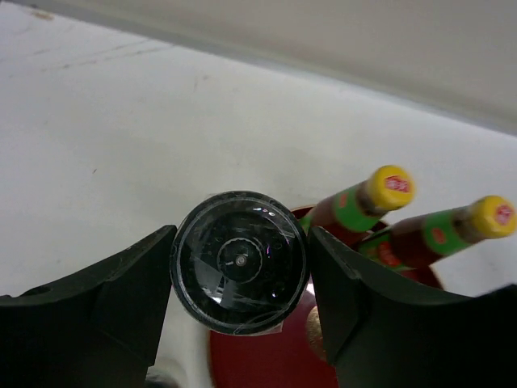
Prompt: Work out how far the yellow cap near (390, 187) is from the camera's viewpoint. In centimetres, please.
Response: 22.7 centimetres.

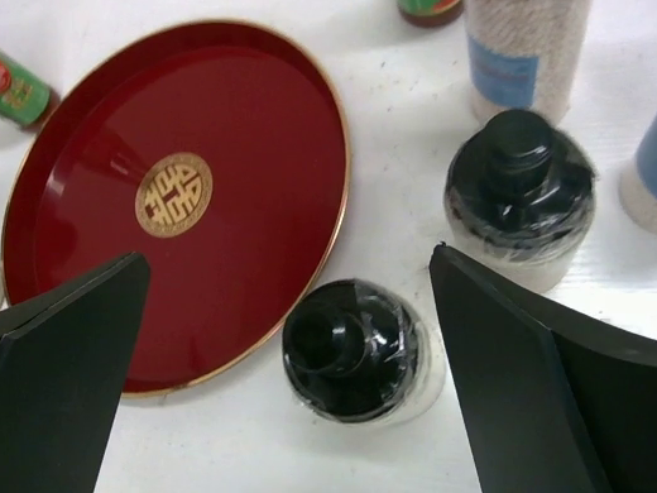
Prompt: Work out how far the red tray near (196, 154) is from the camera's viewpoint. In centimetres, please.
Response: 40.2 centimetres.

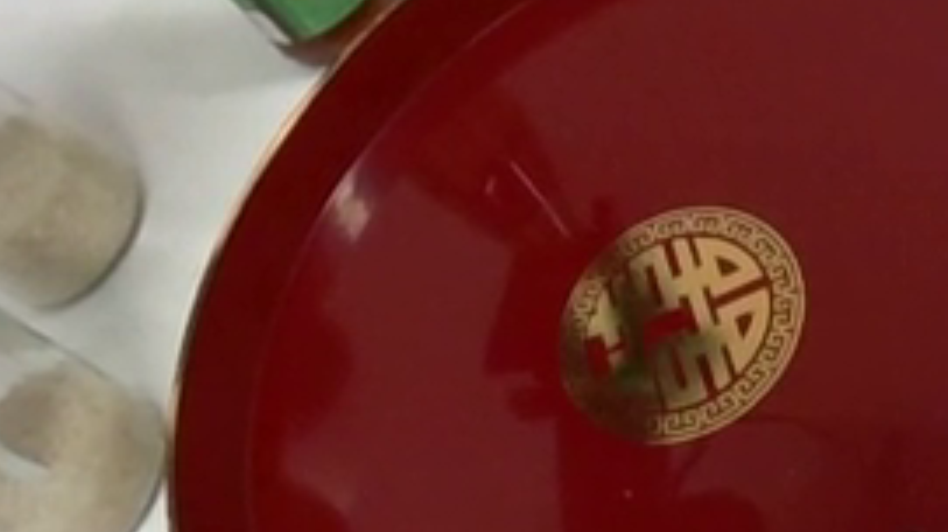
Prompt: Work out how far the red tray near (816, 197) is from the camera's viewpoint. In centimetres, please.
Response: 36.6 centimetres.

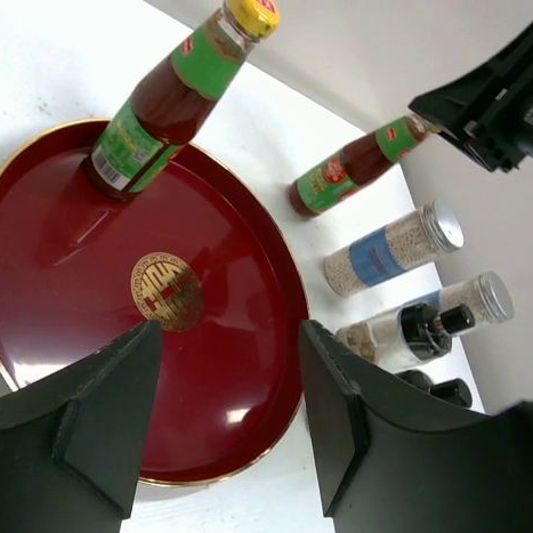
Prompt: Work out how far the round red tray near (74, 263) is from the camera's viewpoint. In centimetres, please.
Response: 32.5 centimetres.

